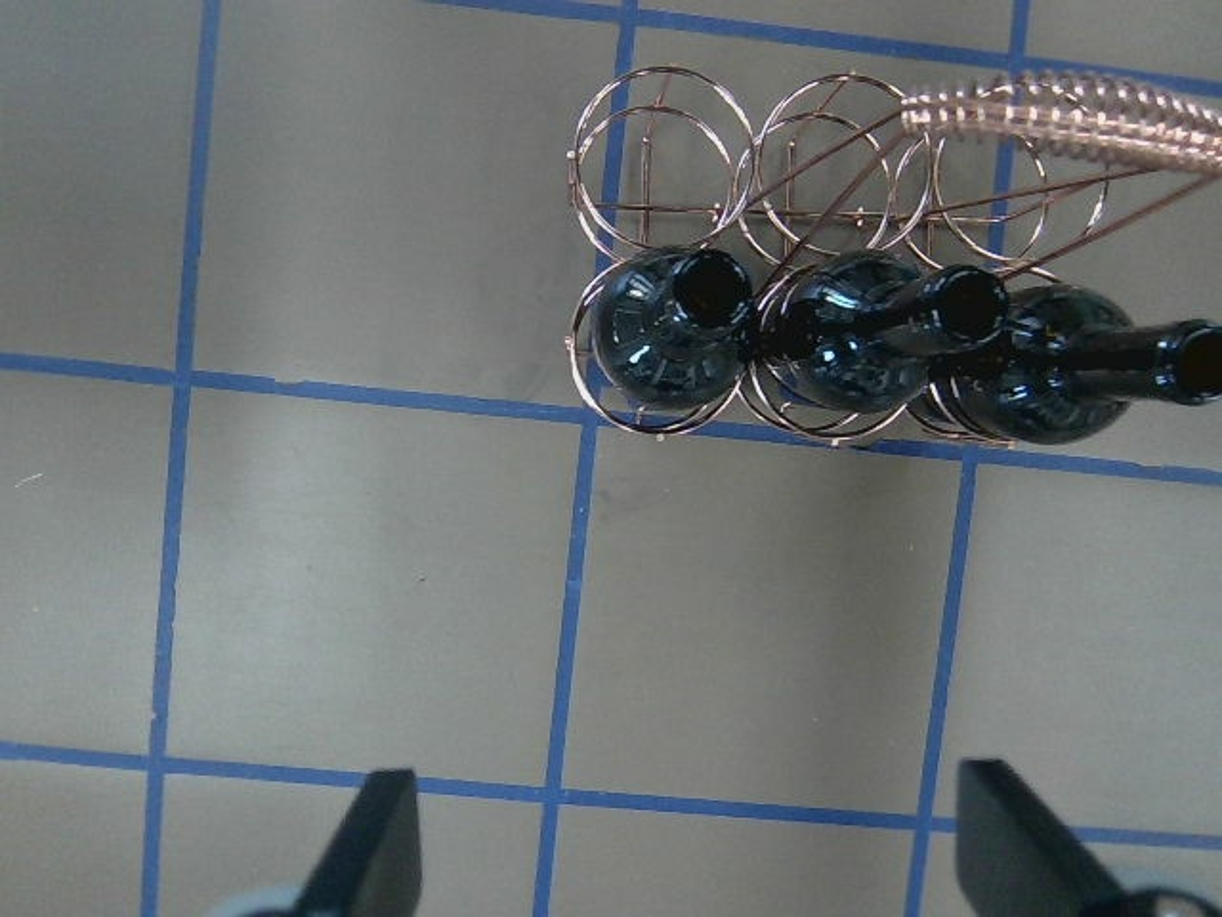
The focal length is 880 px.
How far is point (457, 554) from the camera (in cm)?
54.2
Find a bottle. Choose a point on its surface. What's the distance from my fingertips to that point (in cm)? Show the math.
Where the fingertips would meet: pixel (682, 784), depth ≈ 16.0 cm
Bottle: pixel (673, 310), depth ≈ 28.6 cm
Forward = object depth - fingertip depth = 28.6 - 16.0 = 12.6 cm
Right of the fingertips ≈ 0.6 cm
Down from the fingertips ≈ -10.6 cm
Distance = √(forward² + right² + down²) = √(12.6² + 0.6² + (-10.6)²) = 16.5 cm
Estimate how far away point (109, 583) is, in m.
0.535
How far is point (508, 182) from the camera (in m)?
0.526
